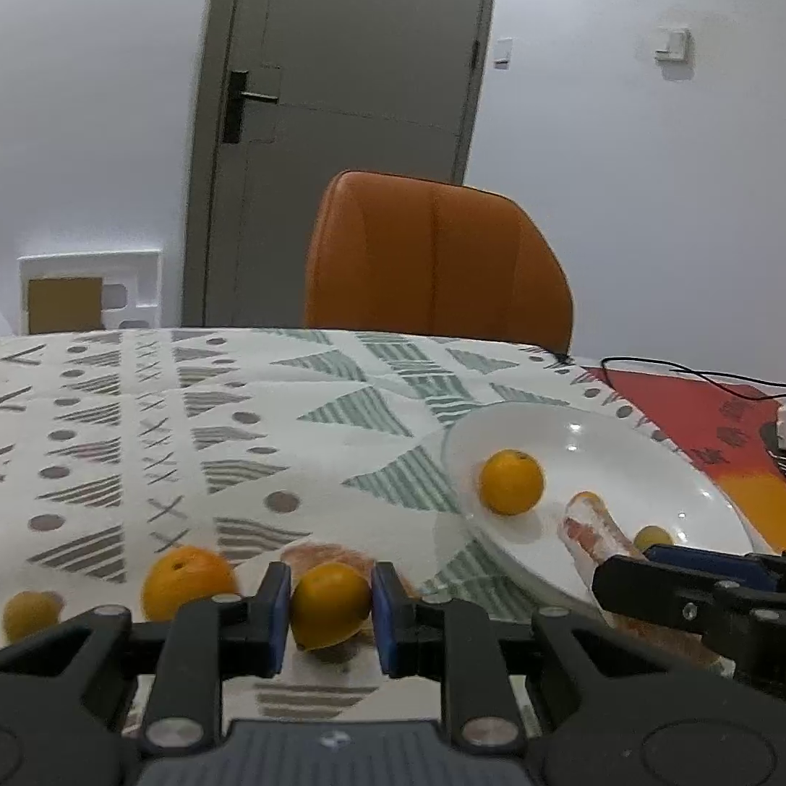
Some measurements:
Operator: in this photo, which way does the white plate at x=646, y=484 have to slide to end up at the small yellow fruit at x=513, y=475: right or left?
Robot: left
Operator: Is the small yellow fruit at x=513, y=475 narrower than a width of 6 cm? (Y/N)
Robot: Y
